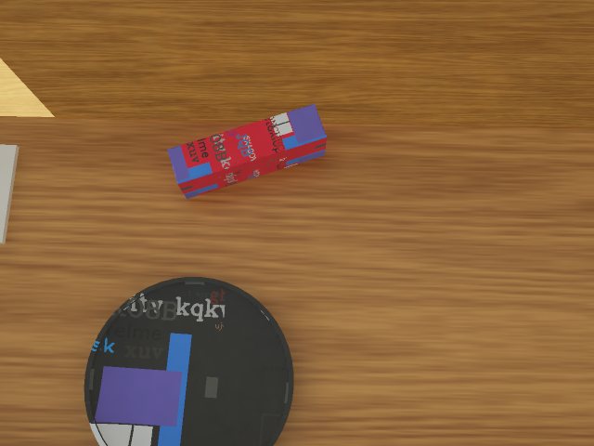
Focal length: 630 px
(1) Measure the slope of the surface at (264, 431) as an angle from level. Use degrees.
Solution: 26
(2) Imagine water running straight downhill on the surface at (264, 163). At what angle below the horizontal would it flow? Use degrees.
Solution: 90
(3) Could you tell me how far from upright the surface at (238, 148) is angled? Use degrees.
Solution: 90
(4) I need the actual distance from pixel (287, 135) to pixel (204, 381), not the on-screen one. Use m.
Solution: 0.168
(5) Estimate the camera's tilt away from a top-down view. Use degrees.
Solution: 14
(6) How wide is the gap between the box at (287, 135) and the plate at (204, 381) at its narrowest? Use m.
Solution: 0.056
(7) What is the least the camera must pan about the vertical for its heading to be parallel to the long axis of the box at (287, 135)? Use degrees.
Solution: 72
